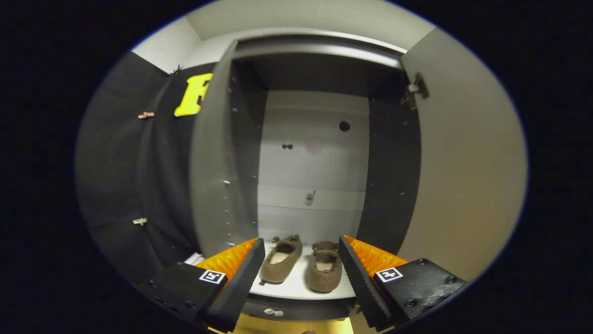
(1) Is the open cabinet located at (313, 138) or the spot at pixel (198, 132) the nearer one?
Solution: the spot at pixel (198, 132)
(2) Work out how far the spot at pixel (254, 89) is from the camera's viewpoint.
Solution: approximately 13.6 inches
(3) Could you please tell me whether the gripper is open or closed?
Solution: It is open.
(4) Looking at this photo, what's the depth of the spot at pixel (285, 186)?
Solution: approximately 16.8 inches
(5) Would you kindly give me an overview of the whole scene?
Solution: The fisheye view looks into an open cabinet with dark inner sides and a pale back, and a pair of brown shoes sits at the bottom. Two gripper fingers with orange parts and black-and-white markers reach in from the lower edge. To the left there is dark fabric held by clips, along with a bright yellow letter-like shape.
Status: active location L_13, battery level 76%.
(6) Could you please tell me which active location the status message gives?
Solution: The active location is L_13.
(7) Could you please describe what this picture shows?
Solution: A gripper with orange fingers is in front of an open cabinet with a pair of brown shoes at the bottom.
